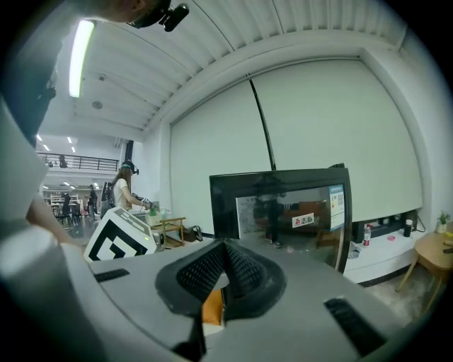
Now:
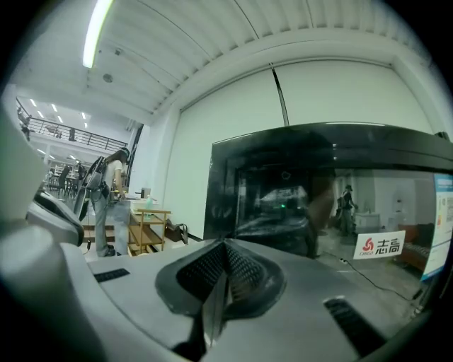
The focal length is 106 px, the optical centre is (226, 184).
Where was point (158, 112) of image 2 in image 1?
[148, 128]
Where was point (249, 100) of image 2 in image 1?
[233, 112]
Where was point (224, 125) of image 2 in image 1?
[215, 137]
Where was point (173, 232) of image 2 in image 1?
[188, 235]
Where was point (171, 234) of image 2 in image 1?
[187, 236]
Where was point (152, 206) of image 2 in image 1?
[167, 215]
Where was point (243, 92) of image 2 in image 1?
[226, 105]
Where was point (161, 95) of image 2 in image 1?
[149, 112]
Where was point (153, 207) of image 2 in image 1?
[168, 217]
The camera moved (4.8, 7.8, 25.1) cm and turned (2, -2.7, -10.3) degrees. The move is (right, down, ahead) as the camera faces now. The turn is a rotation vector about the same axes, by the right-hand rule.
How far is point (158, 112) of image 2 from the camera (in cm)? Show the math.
In image 1: (148, 128)
Lens distortion: too large to triangulate
Depth ≈ 187.3 cm
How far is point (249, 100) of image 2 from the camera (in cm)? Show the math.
In image 1: (233, 112)
Lens distortion: too large to triangulate
Depth ≈ 95.9 cm
